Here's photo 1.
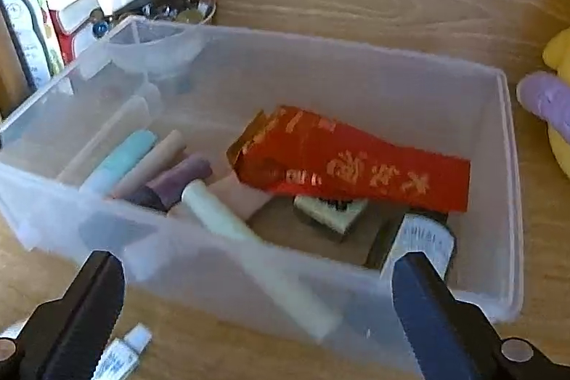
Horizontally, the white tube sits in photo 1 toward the left.
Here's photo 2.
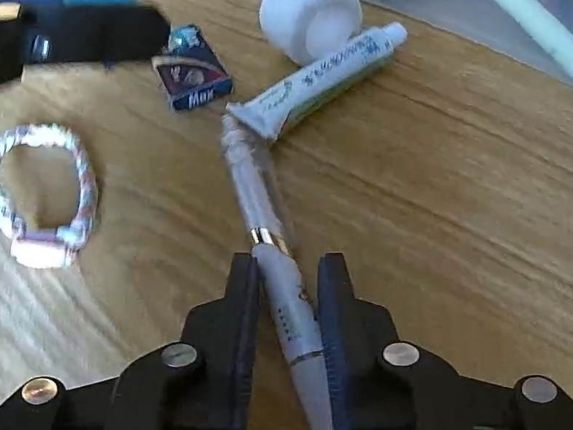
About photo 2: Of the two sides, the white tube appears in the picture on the right.
